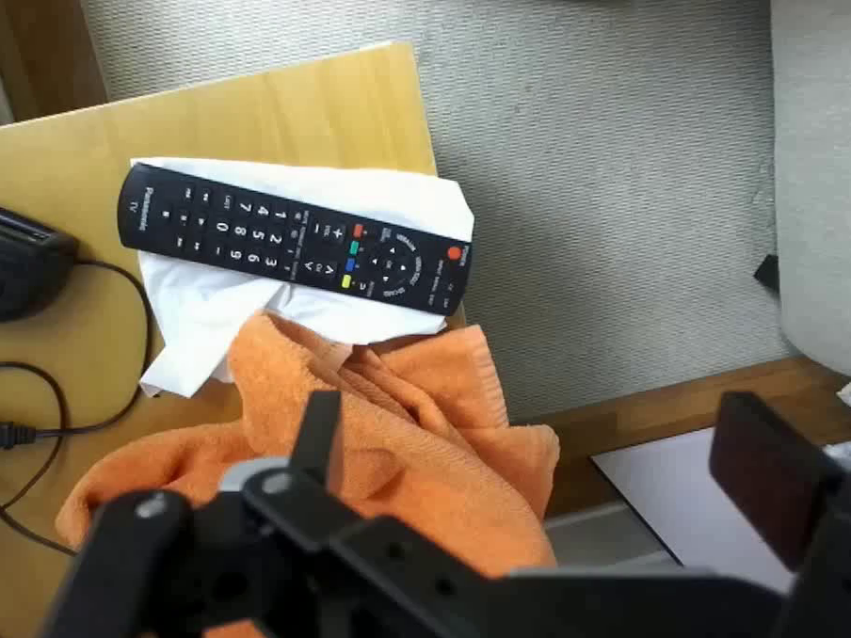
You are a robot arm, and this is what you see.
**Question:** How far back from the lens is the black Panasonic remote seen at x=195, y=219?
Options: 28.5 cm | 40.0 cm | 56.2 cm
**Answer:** 40.0 cm

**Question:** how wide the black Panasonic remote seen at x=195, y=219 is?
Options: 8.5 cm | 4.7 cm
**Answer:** 4.7 cm

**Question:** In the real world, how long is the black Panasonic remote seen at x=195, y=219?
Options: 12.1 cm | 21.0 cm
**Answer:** 21.0 cm

